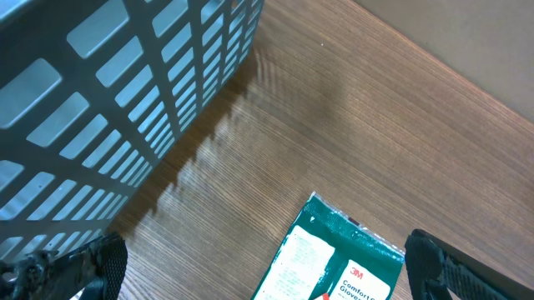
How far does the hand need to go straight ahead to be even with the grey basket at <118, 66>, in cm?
6.4 cm.
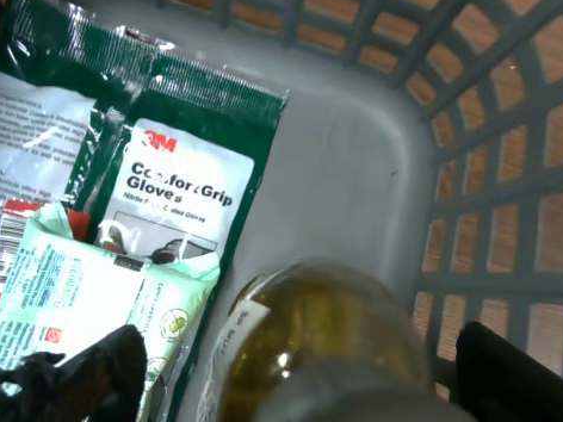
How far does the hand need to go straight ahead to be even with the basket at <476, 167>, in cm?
8.6 cm.
